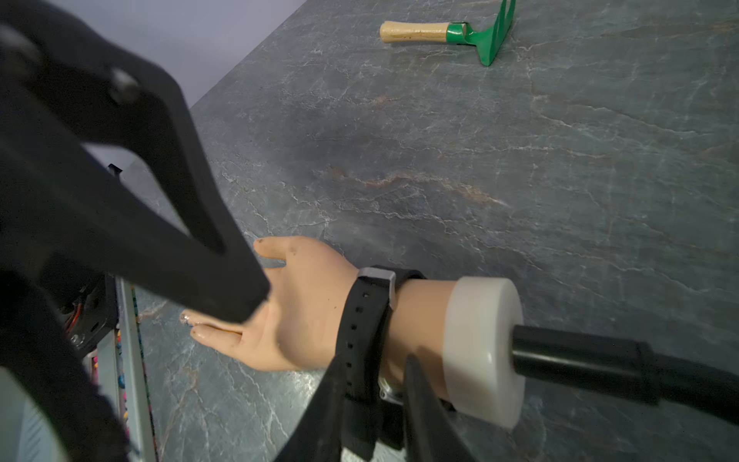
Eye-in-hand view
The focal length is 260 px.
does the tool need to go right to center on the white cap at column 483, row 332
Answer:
Yes.
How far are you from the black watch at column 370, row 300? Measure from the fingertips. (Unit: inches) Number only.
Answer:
1.0
